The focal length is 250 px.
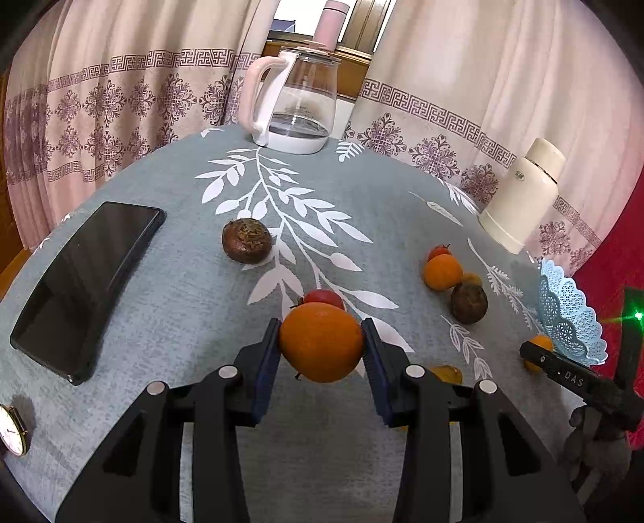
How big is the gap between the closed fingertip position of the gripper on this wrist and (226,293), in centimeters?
7.1

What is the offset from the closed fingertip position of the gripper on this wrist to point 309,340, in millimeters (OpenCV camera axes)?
(-4, -4, -35)

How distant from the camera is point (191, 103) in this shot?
0.475m

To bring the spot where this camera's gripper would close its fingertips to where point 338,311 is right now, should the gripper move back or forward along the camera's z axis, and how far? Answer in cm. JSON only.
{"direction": "back", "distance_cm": 2.5}

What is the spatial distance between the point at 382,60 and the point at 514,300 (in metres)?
0.530

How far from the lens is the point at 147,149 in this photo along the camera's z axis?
1.702ft

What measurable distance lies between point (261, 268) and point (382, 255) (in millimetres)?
121

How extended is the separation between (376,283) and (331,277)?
0.138 ft

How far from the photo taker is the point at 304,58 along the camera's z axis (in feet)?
0.952

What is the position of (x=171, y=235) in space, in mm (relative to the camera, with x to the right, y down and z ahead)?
(-123, -23, 179)

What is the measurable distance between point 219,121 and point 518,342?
736 mm

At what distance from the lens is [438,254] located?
0.247m

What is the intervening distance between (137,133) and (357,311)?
0.773 meters

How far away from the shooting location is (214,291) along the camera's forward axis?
15.7cm

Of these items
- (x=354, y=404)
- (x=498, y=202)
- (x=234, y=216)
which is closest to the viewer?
(x=354, y=404)

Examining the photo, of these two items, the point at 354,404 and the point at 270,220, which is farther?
the point at 270,220

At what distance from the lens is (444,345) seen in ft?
0.592

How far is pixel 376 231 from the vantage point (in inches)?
10.75

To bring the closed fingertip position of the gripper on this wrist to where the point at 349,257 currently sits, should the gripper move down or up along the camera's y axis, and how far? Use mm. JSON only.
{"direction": "up", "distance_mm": 41}

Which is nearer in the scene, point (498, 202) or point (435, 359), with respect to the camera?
point (435, 359)

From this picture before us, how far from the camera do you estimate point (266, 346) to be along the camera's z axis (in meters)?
0.092

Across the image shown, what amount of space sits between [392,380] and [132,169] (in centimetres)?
33.1

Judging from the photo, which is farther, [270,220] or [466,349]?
[270,220]

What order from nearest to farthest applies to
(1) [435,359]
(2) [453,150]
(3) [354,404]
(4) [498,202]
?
(3) [354,404]
(1) [435,359]
(4) [498,202]
(2) [453,150]

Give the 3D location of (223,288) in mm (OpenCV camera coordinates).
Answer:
(-67, 17, 162)

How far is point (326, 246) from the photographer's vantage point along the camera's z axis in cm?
22.8

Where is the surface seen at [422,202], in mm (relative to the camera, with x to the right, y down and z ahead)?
(172, -102, 381)
